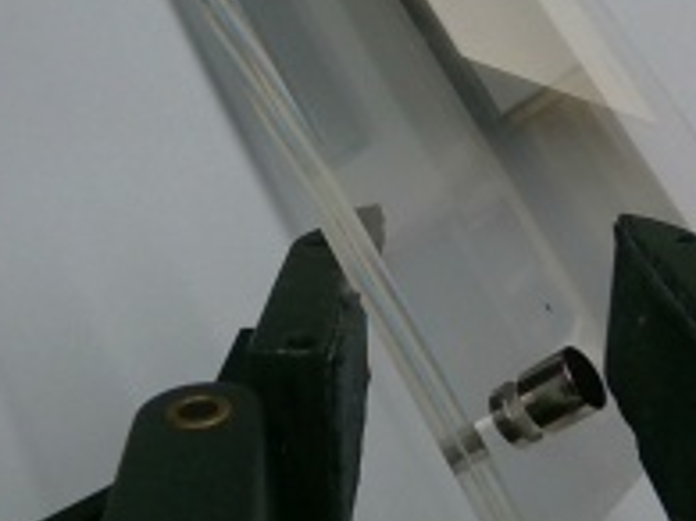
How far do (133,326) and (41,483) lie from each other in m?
0.03

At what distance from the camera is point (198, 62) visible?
205mm

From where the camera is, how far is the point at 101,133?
0.592 ft

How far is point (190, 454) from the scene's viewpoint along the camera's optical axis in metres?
0.07

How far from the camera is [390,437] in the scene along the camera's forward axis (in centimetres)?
17.2

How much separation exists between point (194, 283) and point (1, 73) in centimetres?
6.3

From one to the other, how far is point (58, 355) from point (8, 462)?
0.070 feet

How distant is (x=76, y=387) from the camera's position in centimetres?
15.5

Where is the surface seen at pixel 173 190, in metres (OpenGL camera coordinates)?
(-0.039, 0.016, -0.182)

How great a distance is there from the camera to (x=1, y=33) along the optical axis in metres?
0.18

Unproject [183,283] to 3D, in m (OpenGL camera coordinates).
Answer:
(-0.035, -0.005, -0.173)

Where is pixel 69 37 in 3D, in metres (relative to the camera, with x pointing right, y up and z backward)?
(-0.065, 0.053, -0.189)

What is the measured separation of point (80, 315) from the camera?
0.526 ft

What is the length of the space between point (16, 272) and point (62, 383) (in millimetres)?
24

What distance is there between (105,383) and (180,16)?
10.4 centimetres

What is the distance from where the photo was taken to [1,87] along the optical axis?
175mm

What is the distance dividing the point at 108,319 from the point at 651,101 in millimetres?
221

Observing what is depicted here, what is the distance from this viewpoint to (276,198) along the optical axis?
7.73 inches

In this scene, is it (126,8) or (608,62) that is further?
(608,62)
